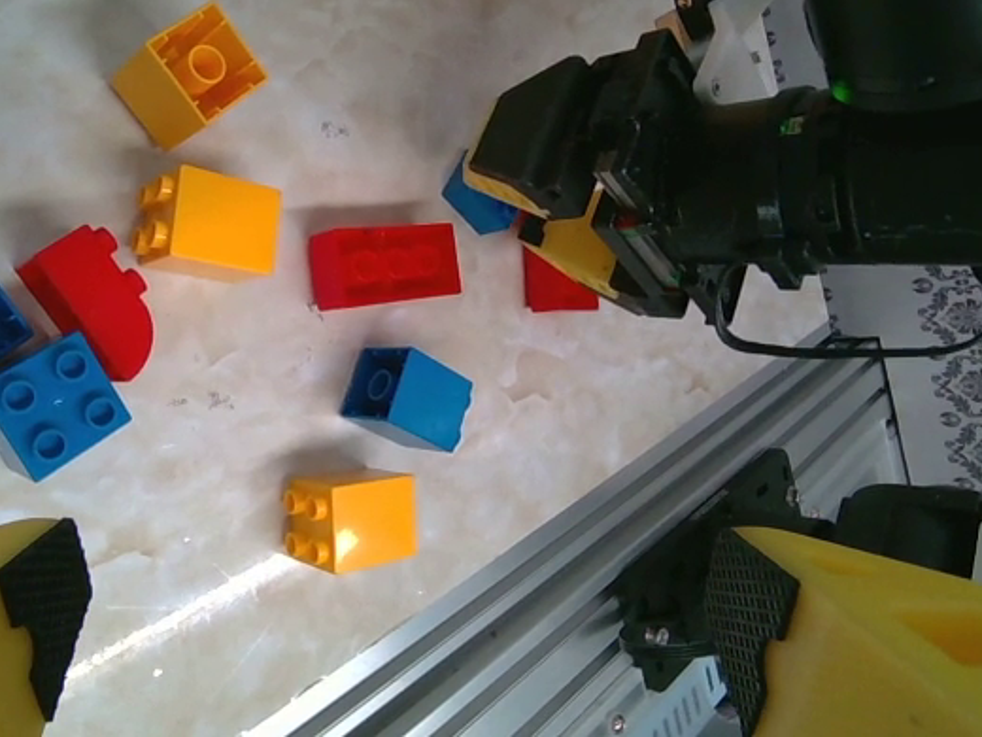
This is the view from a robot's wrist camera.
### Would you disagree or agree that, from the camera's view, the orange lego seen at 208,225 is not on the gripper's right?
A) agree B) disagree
A

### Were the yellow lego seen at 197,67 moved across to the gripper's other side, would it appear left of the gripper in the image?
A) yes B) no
B

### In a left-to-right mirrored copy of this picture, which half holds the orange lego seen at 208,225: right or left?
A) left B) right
B

